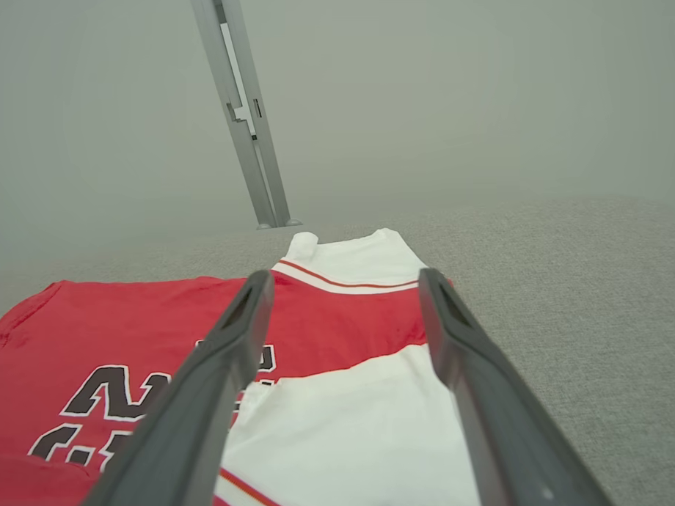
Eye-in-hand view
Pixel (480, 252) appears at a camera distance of 35.6 centimeters.
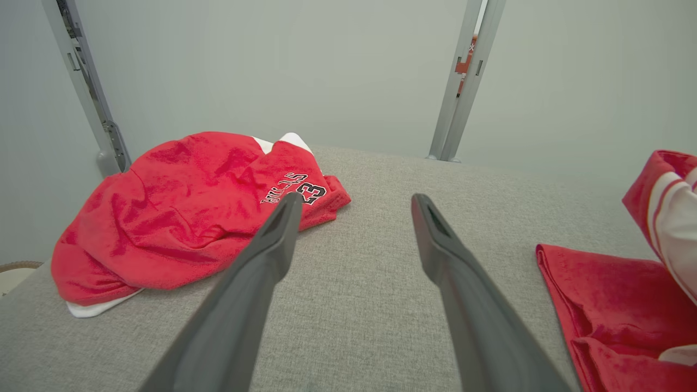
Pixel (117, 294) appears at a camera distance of 19.0 centimeters.
